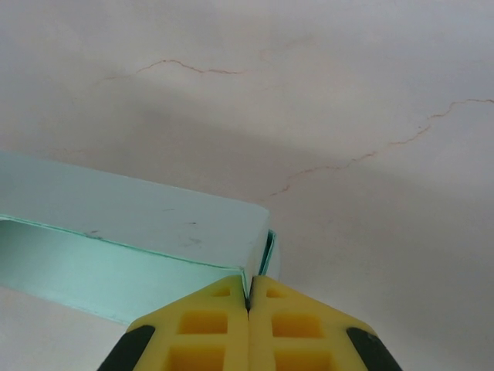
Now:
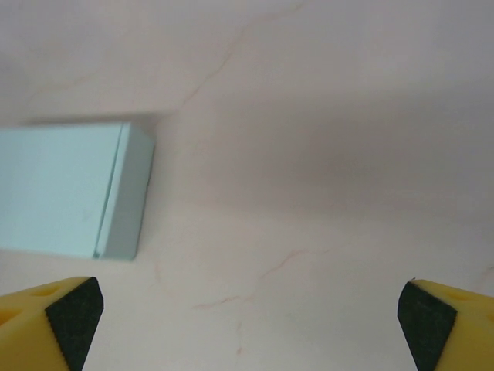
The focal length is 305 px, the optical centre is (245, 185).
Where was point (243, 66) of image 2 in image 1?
[440, 151]
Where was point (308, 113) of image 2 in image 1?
out of view
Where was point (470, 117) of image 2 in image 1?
out of view
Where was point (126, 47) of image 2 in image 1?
[288, 57]
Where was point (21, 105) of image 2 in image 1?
[131, 69]
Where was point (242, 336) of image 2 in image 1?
out of view
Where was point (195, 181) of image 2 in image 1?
[340, 273]
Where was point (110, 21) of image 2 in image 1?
[276, 17]
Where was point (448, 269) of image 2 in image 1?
out of view
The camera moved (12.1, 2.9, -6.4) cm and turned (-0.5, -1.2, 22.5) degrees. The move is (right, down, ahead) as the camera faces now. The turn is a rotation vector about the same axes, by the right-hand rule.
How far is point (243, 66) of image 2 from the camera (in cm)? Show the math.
In image 1: (440, 151)
Lens distortion: small
Corrected for the turn = (440, 151) rotated by (0.5, 1.2, -22.5) degrees = (420, 73)
Shift in x = 420 − 243 = 177 px
Pixels from centre = 420 − 245 = 175 px
Depth = (focal length × move right − pixels from centre × move ahead) ÷ shift = (305 × 12.1 − 175 × (-6.4)) ÷ 177 = (3690.5 − (-1120)) ÷ 177 = 4810.5 ÷ 177 = 27.2 cm
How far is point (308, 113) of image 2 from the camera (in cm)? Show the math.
In image 1: out of view, so can't triangulate
Depth ≈ 24.0 cm
